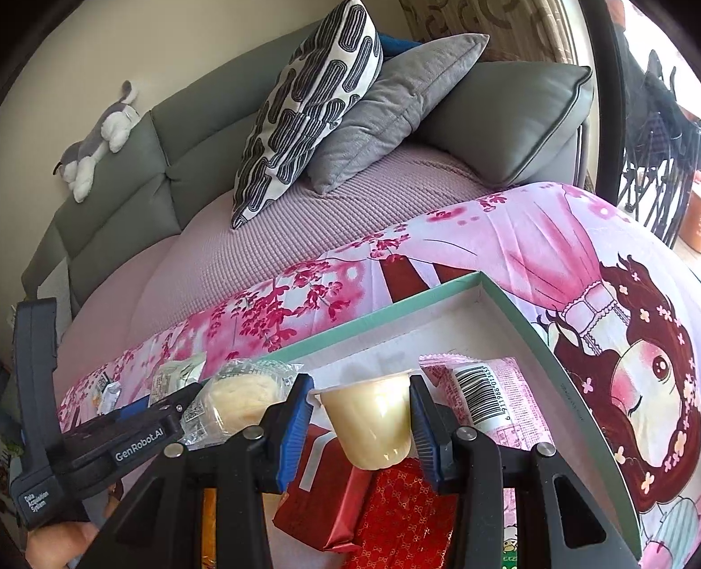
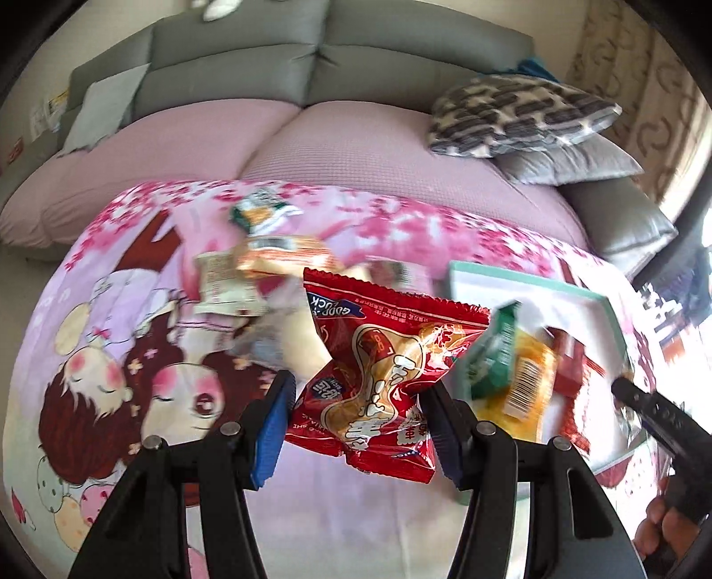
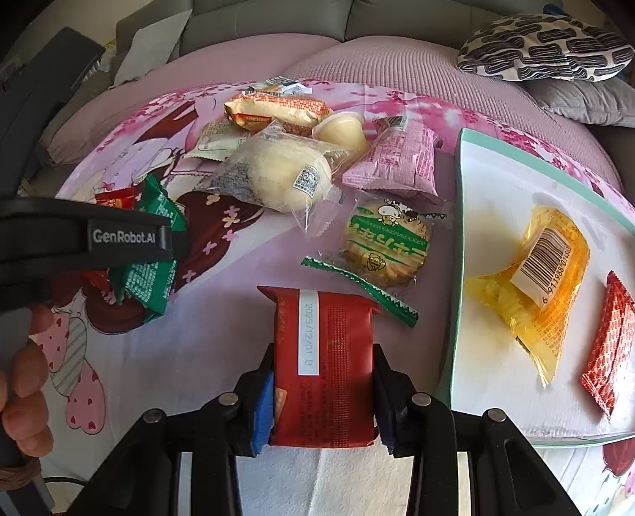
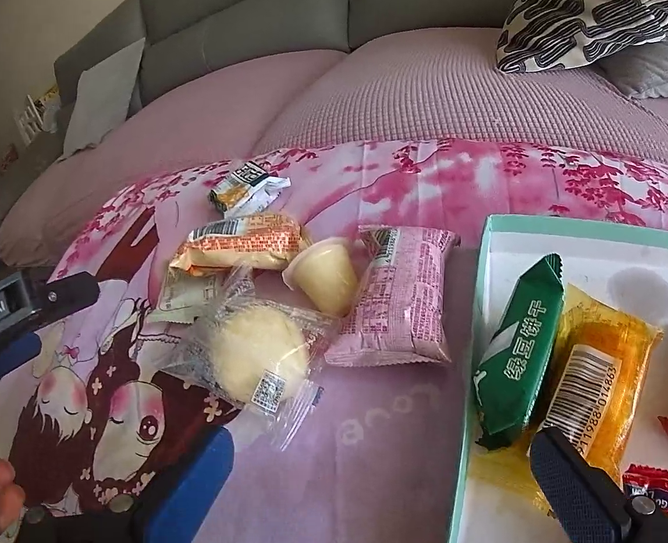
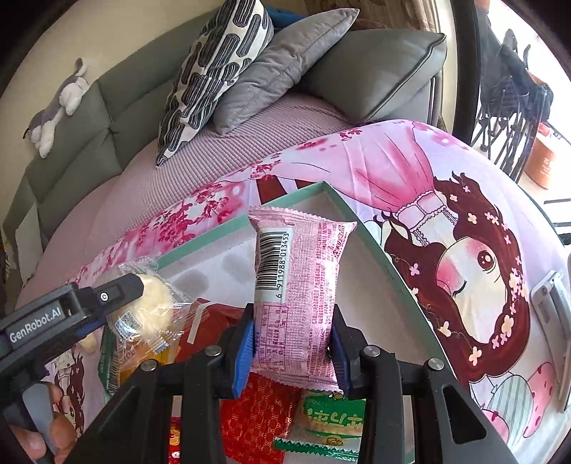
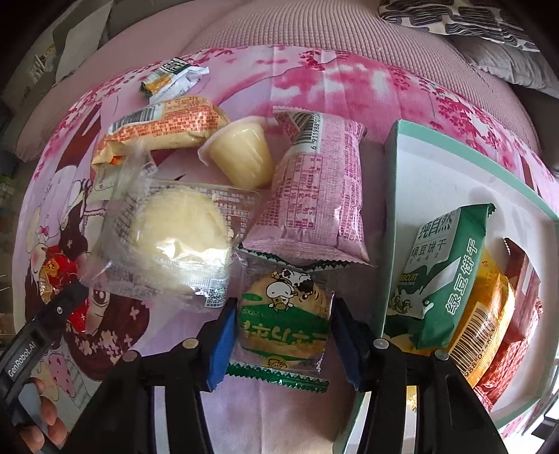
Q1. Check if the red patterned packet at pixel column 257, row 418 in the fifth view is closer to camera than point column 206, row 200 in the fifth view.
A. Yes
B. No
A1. A.

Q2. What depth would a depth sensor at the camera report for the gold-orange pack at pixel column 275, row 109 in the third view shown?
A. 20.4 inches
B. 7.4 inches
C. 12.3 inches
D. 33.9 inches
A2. B.

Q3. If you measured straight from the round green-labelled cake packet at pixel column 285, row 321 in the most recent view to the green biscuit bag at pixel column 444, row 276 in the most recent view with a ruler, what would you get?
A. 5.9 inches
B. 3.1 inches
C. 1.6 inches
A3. B.

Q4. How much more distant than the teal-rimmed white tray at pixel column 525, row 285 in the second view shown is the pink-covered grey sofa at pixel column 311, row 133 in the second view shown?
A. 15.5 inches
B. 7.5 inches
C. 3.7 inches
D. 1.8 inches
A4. B.

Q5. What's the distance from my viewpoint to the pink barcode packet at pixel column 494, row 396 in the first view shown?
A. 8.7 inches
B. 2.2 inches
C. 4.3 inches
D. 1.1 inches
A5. C.

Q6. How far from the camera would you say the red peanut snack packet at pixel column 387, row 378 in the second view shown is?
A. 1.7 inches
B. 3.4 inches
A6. B.

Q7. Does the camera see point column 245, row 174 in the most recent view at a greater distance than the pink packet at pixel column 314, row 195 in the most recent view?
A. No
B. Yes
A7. B.

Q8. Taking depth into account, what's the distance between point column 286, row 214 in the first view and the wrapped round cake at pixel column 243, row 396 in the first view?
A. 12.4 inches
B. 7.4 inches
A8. A.

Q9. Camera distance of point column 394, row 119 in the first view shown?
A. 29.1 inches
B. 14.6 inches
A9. B.

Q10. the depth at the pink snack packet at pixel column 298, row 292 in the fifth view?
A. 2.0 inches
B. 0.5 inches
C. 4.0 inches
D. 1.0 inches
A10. C.

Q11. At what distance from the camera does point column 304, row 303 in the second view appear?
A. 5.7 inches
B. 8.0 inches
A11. B.

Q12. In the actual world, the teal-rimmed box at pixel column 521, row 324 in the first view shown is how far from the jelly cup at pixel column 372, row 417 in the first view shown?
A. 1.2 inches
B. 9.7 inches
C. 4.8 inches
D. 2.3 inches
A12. C.

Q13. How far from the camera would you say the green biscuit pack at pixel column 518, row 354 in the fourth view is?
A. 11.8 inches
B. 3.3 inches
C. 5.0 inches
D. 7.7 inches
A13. C.

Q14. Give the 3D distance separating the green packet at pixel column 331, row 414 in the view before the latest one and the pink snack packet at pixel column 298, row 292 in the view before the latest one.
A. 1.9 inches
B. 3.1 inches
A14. B.

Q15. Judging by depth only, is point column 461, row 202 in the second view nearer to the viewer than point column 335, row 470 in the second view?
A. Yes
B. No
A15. B.

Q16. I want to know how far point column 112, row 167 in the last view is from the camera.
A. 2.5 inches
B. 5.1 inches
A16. B.

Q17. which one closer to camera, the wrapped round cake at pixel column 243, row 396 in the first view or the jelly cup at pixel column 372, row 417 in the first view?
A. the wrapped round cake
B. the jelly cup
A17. B.

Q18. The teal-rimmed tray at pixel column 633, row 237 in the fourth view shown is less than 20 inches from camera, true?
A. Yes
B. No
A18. A.

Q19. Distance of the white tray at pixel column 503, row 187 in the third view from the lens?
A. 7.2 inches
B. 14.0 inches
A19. A.

